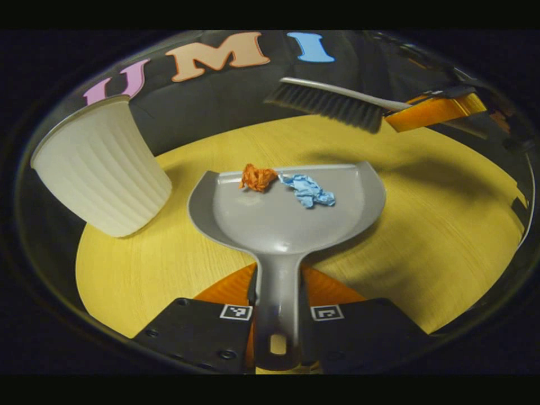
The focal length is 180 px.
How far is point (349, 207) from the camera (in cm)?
19.6
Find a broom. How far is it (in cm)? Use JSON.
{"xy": [328, 104], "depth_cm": 16.4}
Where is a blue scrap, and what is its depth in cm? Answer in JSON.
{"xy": [311, 190], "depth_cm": 20.0}
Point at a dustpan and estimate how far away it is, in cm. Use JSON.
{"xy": [283, 208], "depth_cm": 20.2}
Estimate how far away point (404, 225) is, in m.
0.174
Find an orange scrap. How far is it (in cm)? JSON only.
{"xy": [256, 176], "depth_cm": 21.6}
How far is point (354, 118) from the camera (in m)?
0.161
